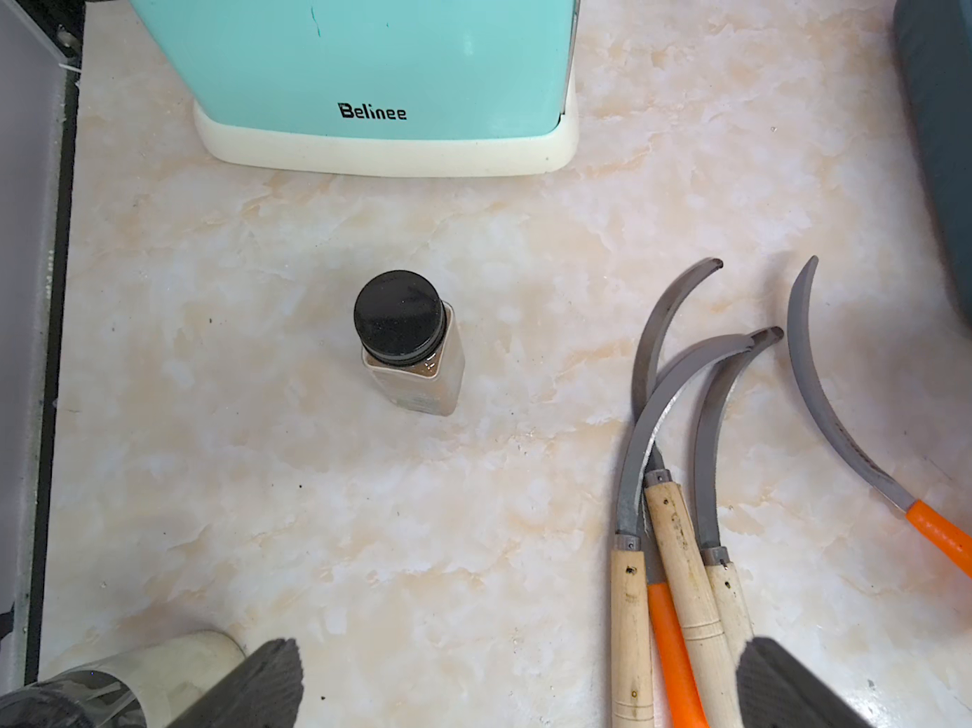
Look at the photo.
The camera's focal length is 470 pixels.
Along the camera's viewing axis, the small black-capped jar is 0.221 metres out.
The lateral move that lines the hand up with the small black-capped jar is 0.051 metres to the left.
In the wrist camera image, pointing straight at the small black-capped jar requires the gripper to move up.
